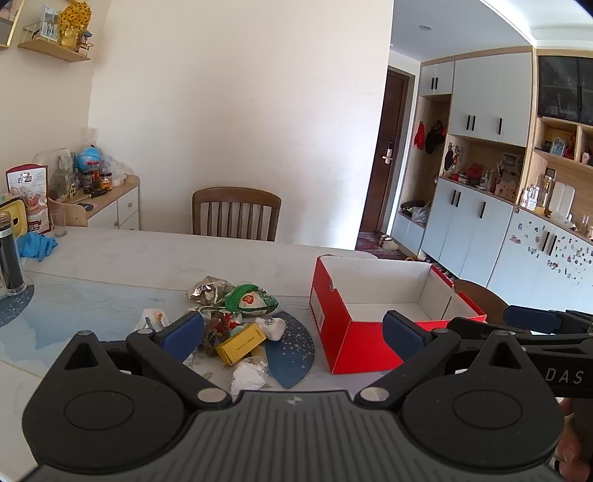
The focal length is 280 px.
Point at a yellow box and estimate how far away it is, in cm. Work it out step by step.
Pixel: (241, 343)
Opposite edges: (233, 334), (248, 353)
Apparent size = √((248 − 233)² + (353 − 334)²) = 24 px
Real size ≈ 3.5 cm
Depth = focal length × real size ÷ apparent size = 280 × 3.5 ÷ 24 = 40.8 cm
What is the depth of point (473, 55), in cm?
174.4
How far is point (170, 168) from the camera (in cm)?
131.9
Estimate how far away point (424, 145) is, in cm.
292.2
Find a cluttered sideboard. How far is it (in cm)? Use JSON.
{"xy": [111, 200], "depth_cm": 98.0}
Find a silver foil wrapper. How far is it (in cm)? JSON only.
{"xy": [206, 289], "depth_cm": 50.4}
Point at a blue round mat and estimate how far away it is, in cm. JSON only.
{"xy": [293, 356], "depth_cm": 42.8}
